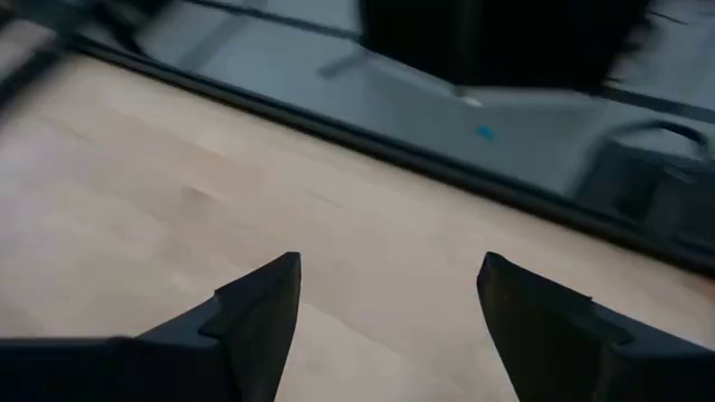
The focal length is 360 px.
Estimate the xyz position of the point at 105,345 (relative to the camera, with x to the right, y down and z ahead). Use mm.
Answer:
(-24, 14, 34)

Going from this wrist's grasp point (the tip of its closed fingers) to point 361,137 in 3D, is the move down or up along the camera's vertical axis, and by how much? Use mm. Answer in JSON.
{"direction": "up", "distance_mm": 85}

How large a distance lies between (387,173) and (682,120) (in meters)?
1.525

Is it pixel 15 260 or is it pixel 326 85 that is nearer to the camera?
pixel 15 260

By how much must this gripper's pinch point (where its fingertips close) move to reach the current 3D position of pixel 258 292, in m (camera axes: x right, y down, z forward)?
(-0.031, 0.000, -0.034)

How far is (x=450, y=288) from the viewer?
0.981ft

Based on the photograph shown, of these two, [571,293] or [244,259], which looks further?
[244,259]

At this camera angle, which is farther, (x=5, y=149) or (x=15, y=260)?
(x=5, y=149)

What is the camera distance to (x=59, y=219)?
0.400m

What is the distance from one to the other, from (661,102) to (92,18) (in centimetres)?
178.1

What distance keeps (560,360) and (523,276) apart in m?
0.022

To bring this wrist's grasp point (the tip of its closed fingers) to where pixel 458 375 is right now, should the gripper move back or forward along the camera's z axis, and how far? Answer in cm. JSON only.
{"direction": "forward", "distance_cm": 15.7}

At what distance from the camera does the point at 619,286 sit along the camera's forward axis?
11.01 inches

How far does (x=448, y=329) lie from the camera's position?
28.4 centimetres

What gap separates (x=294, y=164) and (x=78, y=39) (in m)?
0.452

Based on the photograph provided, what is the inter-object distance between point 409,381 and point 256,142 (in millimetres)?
293

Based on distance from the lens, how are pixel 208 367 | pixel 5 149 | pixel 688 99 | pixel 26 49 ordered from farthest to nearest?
pixel 688 99
pixel 26 49
pixel 5 149
pixel 208 367

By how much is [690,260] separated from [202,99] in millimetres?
522

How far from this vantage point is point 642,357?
0.052m

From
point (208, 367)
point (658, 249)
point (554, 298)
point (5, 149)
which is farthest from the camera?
point (5, 149)

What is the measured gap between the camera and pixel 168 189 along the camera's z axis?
39.8 centimetres

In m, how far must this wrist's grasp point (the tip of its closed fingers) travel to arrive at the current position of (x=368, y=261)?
0.215

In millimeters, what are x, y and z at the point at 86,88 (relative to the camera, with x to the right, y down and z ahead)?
(-393, -164, 514)

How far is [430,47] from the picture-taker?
1.440 metres

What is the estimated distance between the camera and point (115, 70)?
52.5 cm

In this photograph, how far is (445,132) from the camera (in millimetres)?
1442

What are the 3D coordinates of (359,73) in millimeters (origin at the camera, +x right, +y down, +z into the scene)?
(1, -608, 1691)
